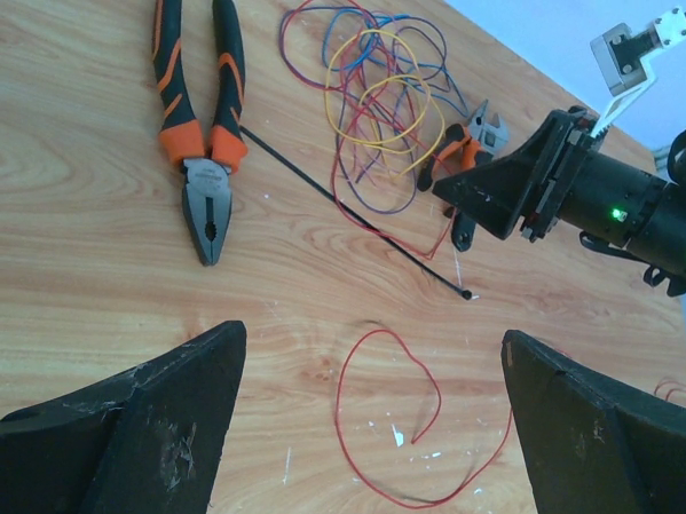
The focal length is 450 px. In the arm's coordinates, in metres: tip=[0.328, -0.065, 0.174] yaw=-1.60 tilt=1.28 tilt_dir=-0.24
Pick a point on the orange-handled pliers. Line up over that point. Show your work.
Orange-handled pliers: pixel (207, 166)
Where the gripper would land: (225, 378)
Gap right in the picture ~ -0.036 m
Gap up in the picture ~ 0.128 m
Picture right, in the arm's axes = (cos(yaw), sin(yaw)) = (cos(-1.60), sin(-1.60)) = (-0.029, -1.000)
Picture up, in the arm's axes = (-sin(yaw), cos(yaw)) = (1.000, -0.029)
Move = gap right * picture right + gap up * picture up = -0.036 * (-0.029, -1.000) + 0.128 * (1.000, -0.029) = (0.129, 0.032) m
Target = tip + move = (0.328, -0.065) + (0.129, 0.032) = (0.457, -0.033) m
Length of the move = sqrt(0.129**2 + 0.032**2) = 0.133 m
Already lined up (within 0.02 m)? 0.133 >= 0.02, so no
